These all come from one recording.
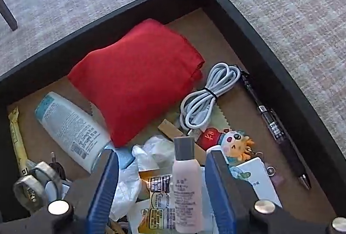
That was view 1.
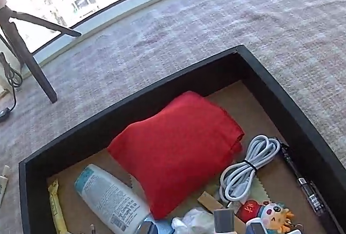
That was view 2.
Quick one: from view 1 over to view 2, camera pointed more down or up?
up
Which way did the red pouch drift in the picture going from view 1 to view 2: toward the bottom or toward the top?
toward the bottom
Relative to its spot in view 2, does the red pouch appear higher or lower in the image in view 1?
higher
